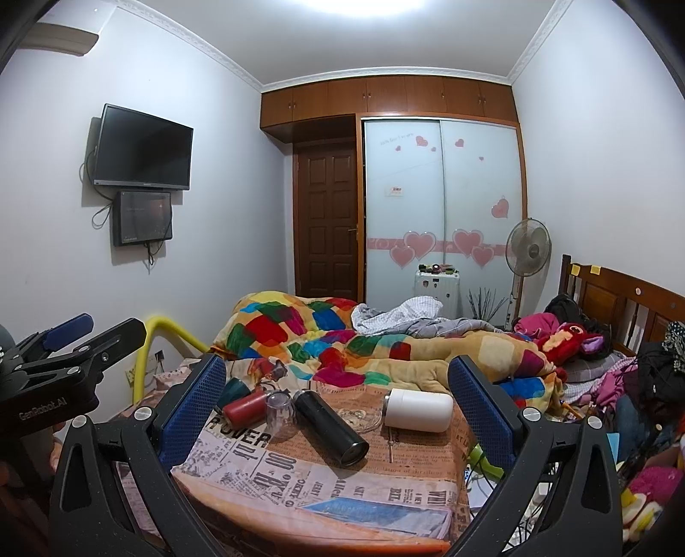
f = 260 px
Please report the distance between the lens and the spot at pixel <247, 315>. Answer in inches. 43.5 inches
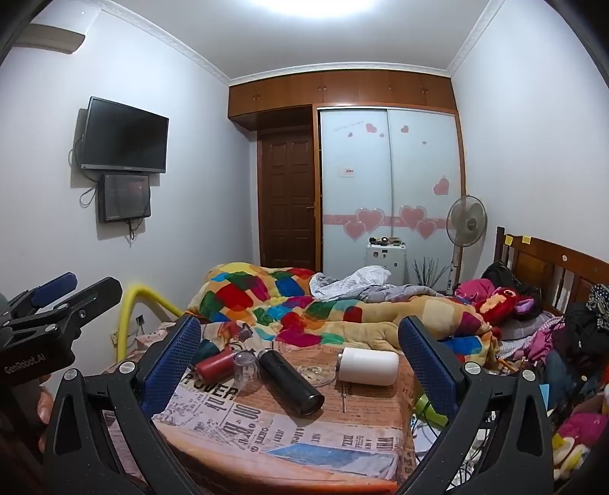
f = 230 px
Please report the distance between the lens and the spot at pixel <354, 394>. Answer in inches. 17.9 inches
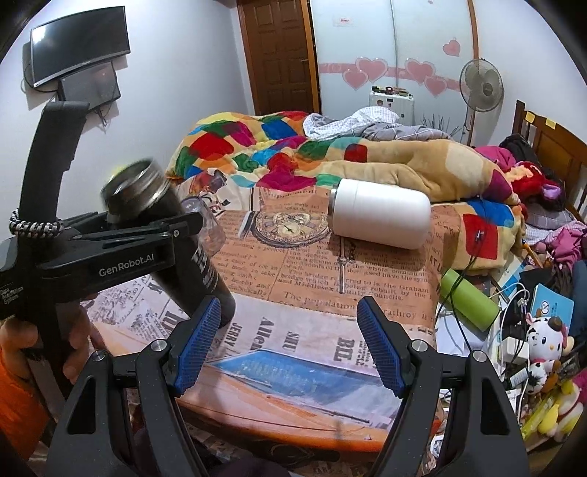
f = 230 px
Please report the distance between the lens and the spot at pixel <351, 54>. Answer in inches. 55.3 inches
